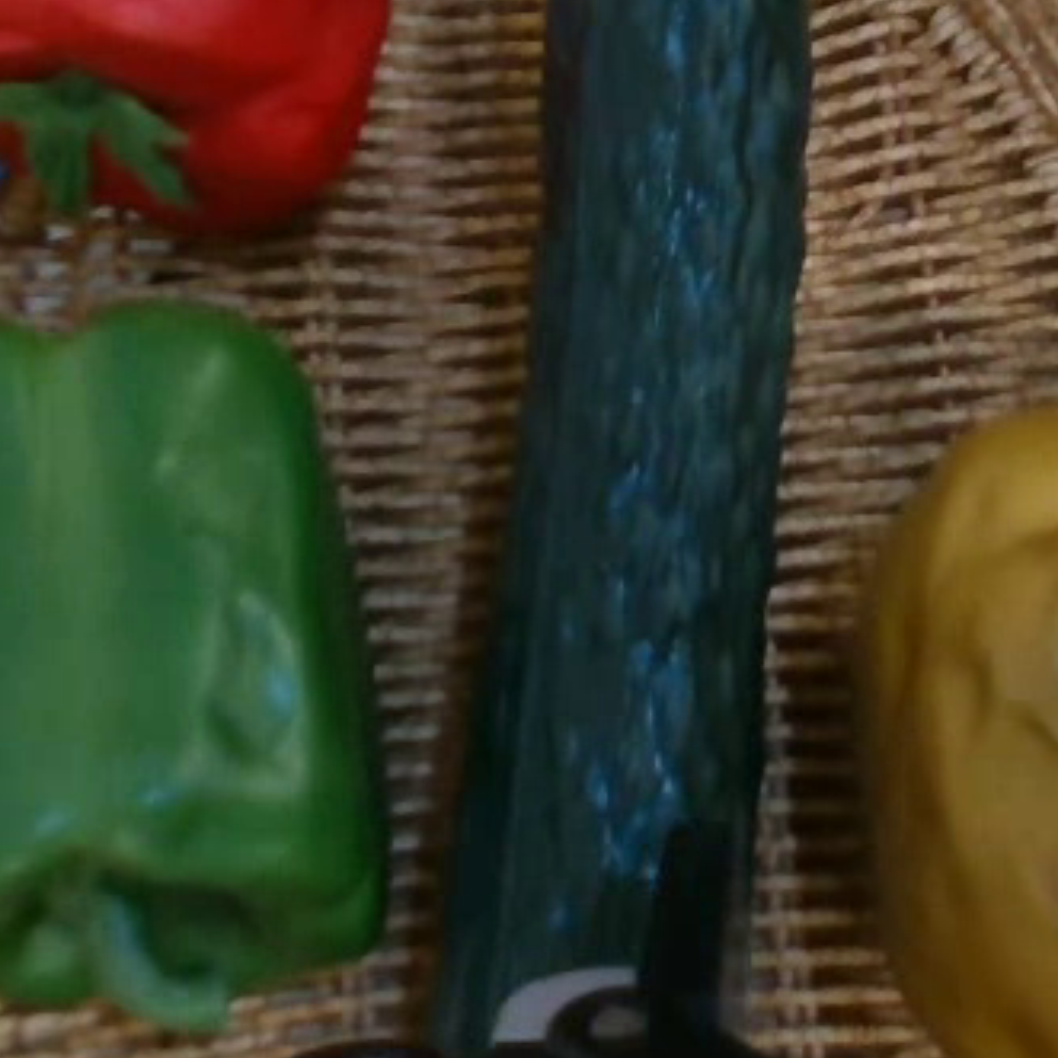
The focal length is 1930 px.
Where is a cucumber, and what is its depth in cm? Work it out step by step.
Pixel: (615, 714)
Edges: (521, 404), (779, 434)
Span in pixels = sqrt((779 - 521)**2 + (434 - 404)**2) = 260 px
Physical span ~ 3.3 cm
Depth = focal length * physical span / span in pixels = 1930 * 3.3 / 260 = 24.5 cm
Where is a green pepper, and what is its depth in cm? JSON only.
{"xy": [81, 698], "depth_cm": 21.2}
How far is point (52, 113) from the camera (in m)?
0.26
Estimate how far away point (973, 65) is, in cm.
30.8
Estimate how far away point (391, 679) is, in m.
0.28
